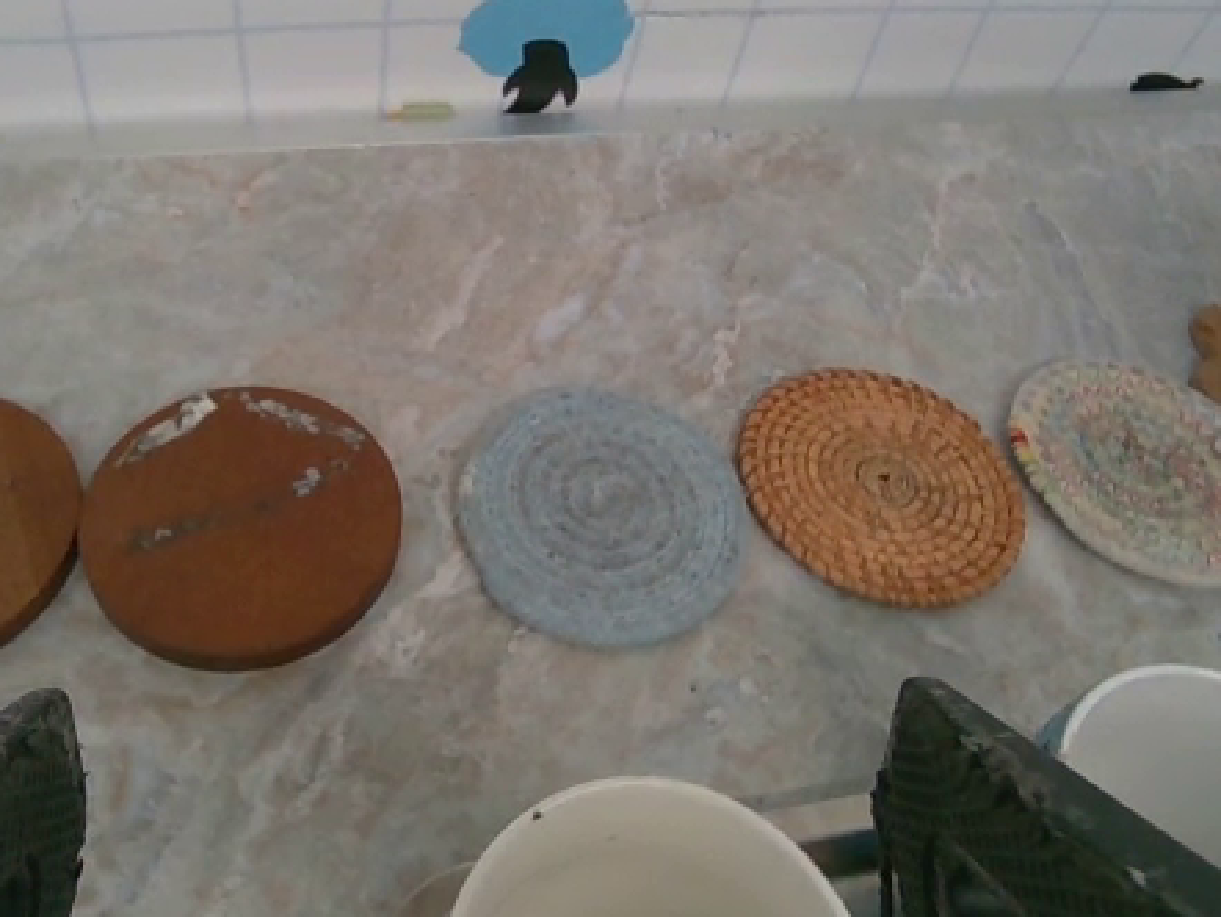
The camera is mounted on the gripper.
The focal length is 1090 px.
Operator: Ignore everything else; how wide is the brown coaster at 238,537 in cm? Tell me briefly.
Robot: Probably around 10.6 centimeters.
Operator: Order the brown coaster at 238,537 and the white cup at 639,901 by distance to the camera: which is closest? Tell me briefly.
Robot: The white cup.
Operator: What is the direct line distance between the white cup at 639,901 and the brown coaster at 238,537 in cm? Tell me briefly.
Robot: Somewhere around 17.5 centimeters.
